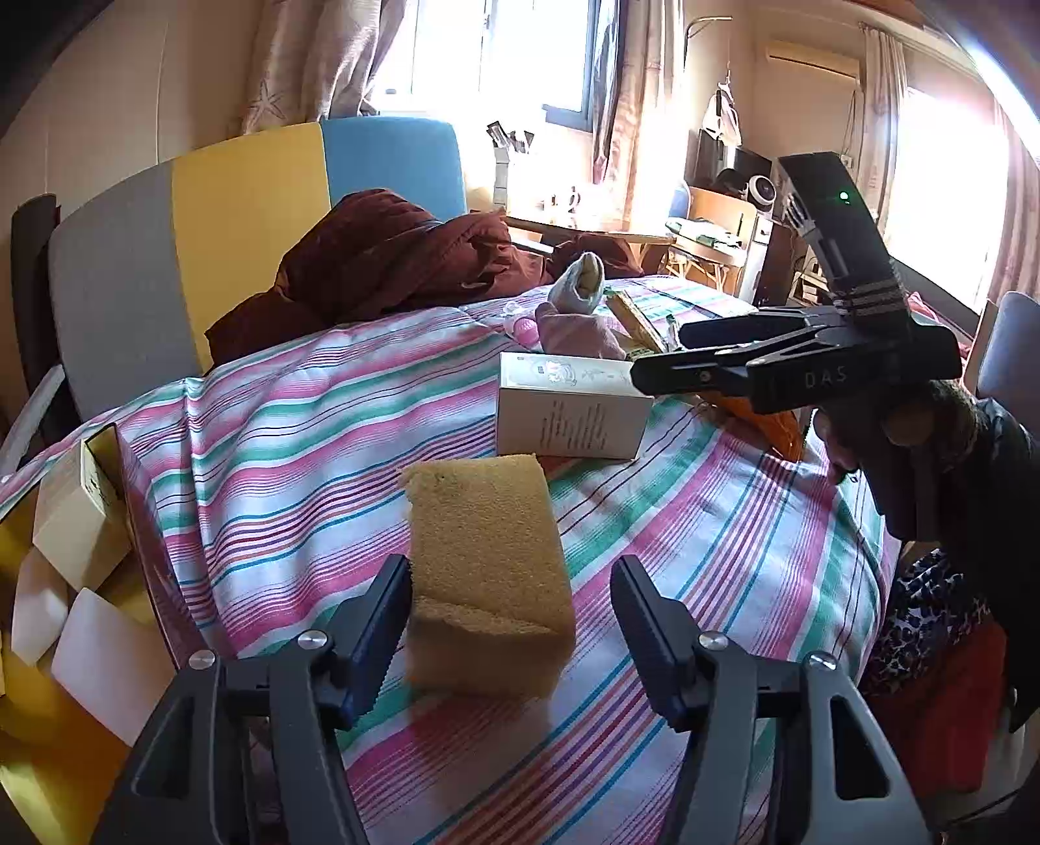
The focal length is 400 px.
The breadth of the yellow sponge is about 48 mm.
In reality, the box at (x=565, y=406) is 65 mm wide.
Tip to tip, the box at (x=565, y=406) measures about 95 mm.
